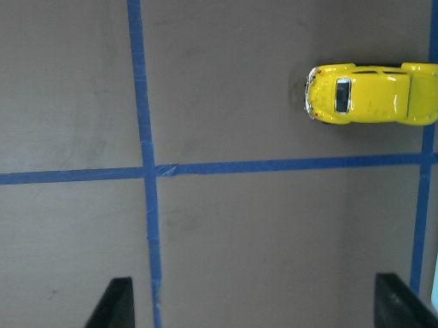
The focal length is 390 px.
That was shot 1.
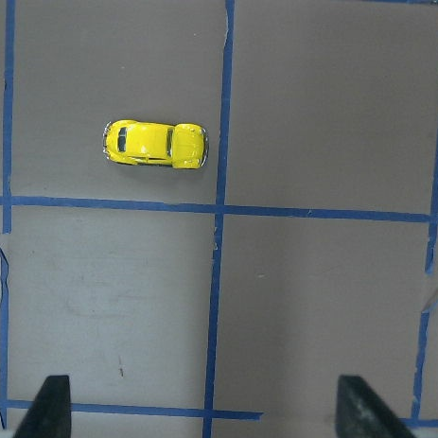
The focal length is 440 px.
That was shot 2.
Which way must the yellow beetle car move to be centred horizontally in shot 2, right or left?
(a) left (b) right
b
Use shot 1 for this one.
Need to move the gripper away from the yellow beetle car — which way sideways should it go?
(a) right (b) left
b
